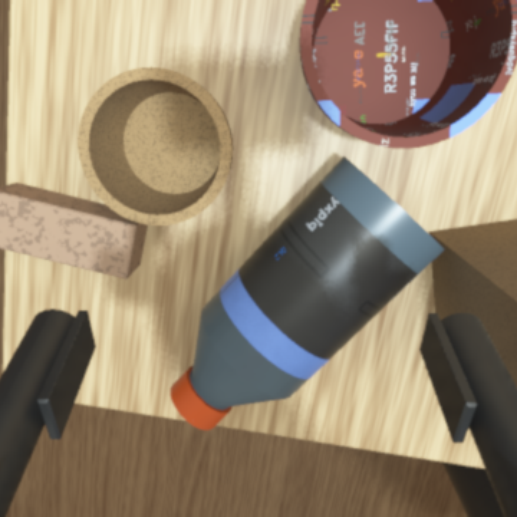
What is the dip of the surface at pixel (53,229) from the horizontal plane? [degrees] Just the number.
0
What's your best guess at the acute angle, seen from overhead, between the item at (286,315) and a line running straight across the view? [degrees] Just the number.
48
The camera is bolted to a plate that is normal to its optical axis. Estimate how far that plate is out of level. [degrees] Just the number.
16
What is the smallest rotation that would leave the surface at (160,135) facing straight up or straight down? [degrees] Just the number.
0
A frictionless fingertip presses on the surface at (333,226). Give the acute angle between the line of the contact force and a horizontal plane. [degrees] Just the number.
55
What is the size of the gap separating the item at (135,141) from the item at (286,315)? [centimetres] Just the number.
3
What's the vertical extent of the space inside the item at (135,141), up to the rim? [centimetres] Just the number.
4
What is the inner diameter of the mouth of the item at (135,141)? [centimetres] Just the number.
6
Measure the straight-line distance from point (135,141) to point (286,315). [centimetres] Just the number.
12
